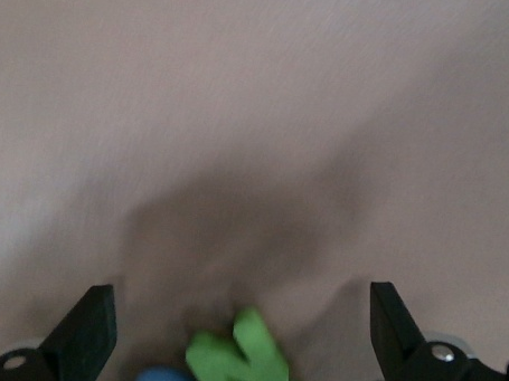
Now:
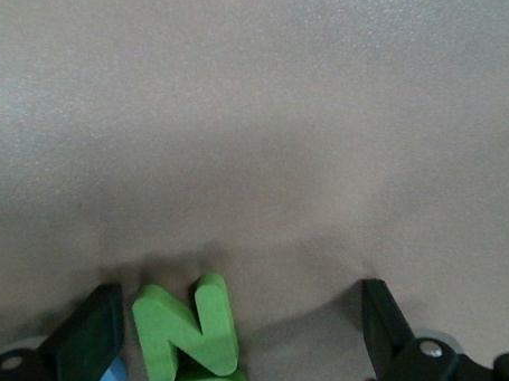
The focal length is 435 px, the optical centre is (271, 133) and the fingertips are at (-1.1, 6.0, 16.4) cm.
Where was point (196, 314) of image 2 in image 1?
[240, 348]
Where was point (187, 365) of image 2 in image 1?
out of view
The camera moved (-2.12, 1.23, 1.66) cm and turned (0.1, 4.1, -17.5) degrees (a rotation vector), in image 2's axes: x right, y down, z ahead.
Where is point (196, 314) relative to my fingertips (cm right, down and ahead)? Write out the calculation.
In image 1: (240, 348)
Lens distortion: small
Without the rotation = (240, 348) rotated by (-0.1, -4.1, 17.5) degrees = (144, 327)
Disparity in x = 144 - 196 = -52 px
Pixels from centre = 144 - 271 = -127 px
Depth = (focal length · move right - pixels from centre · move ahead) / disparity = (435 · (-2.12) - (-127) · 1.66) / (-52) = (-922.2 - (-210.82)) / (-52) = -711.38 / (-52) = 13.7 cm
Right of the camera = (x - centre x) · depth / focal length = (196 - 271) · 13.7 / 435 = -2.4 cm
Down from the camera = (y - centre y) · depth / focal length = (314 - 133) · 13.7 / 435 = 5.7 cm
Offset = (right, down, depth) - fingertips = (-2.4, 5.7, 13.7) - (-1.1, 6.0, 16.4) = (-1.3, -0.3, -2.7) cm
Between the fingers? maybe
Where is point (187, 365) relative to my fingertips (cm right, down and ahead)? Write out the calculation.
In image 1: out of view, so can't triangulate
Depth ≈ 14.7 cm
Right of the camera ≈ -2.9 cm
Down from the camera ≈ 8.0 cm
Offset = (right, down, depth) - fingertips = (-2.9, 8.0, 14.7) - (-1.1, 6.0, 16.4) = (-1.8, 2.0, -1.7) cm
Between the fingers? maybe
